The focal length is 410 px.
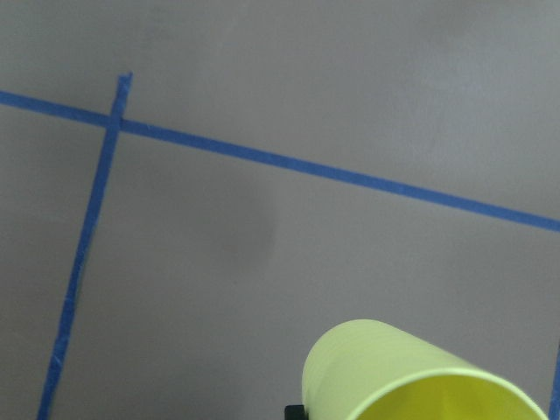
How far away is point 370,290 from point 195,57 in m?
0.230

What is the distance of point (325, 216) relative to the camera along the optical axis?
32.4cm

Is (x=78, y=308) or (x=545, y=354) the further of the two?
(x=545, y=354)

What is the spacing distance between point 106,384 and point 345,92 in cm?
29.0

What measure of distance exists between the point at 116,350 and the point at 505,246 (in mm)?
319

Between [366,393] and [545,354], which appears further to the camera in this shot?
[545,354]

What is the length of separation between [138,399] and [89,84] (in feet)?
0.787

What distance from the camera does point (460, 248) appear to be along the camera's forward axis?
0.334m

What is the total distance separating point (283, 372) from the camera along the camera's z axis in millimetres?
313

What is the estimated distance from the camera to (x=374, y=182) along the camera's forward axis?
1.082 feet

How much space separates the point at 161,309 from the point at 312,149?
0.170m

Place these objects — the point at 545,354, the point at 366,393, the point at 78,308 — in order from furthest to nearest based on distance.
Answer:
the point at 545,354 > the point at 78,308 > the point at 366,393

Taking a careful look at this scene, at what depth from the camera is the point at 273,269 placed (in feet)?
1.041

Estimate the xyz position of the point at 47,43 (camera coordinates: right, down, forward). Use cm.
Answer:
(-17.7, -12.9, 30.9)

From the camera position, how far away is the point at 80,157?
0.307 meters

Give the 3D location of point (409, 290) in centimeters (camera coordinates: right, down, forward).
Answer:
(10.4, 6.3, 32.8)

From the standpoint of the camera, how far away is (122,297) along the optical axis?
0.304 metres

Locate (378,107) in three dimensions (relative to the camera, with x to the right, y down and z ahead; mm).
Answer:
(80, -86, 334)

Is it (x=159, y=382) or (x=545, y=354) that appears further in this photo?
(x=545, y=354)

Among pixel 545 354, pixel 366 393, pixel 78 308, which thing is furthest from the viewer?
pixel 545 354

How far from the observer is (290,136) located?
0.325m

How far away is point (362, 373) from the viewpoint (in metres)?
0.150

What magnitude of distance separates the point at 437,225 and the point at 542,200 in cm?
9.7
